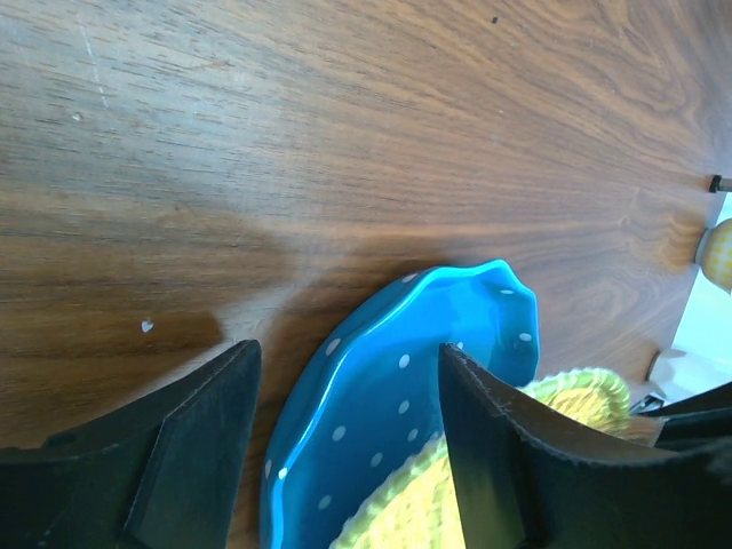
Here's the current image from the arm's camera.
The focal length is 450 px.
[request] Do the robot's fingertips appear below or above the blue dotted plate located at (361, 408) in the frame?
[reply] above
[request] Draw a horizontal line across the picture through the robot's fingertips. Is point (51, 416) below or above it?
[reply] below
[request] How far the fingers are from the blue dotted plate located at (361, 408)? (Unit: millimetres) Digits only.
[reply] 65
